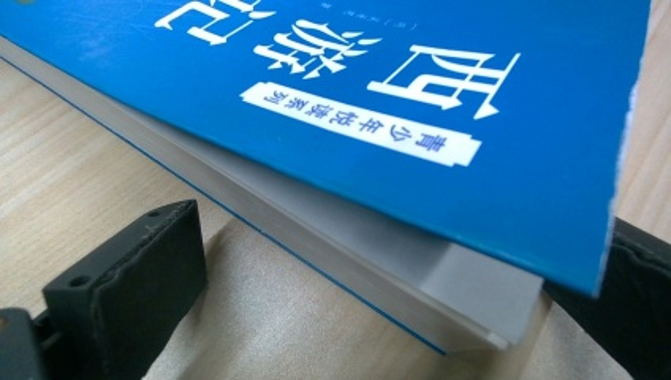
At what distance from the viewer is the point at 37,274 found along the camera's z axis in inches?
3.97

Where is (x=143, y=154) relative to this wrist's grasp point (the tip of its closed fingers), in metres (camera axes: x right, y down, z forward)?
(-0.077, -0.020, 0.006)

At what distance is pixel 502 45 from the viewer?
84mm

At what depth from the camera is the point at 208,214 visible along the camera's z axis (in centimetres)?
11.0

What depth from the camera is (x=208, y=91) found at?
86 mm

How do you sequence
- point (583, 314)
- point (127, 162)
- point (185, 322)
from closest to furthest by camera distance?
point (583, 314) < point (185, 322) < point (127, 162)

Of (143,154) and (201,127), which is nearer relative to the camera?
(201,127)

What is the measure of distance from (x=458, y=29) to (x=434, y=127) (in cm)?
4.2

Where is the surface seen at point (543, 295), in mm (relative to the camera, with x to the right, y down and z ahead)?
(60, 30, 99)

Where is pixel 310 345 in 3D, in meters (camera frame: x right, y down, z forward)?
(-0.007, 0.042, 0.093)

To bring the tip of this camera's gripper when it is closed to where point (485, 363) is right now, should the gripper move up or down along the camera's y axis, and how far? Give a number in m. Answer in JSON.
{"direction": "down", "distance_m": 0.039}

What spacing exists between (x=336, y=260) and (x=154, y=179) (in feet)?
0.232

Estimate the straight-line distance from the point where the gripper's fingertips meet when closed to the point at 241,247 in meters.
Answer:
0.041

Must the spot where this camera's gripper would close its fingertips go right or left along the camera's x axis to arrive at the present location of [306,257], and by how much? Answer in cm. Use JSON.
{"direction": "left", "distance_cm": 1.8}

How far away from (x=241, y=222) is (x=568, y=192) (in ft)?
0.286

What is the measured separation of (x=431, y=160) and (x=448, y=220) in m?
0.016

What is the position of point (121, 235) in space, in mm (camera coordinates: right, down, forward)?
(-44, 9, 70)

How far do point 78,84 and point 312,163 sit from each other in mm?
92

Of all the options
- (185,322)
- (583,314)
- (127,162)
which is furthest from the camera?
(127,162)

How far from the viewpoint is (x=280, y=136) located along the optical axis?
0.240 ft

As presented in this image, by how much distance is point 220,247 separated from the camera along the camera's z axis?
0.105 metres

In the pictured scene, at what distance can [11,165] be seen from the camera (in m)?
0.117

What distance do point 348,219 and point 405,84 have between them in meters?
0.034

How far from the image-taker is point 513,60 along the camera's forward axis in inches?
3.12

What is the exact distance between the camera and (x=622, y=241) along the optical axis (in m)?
0.063

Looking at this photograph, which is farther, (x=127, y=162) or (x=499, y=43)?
(x=127, y=162)

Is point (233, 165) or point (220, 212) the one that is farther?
point (220, 212)
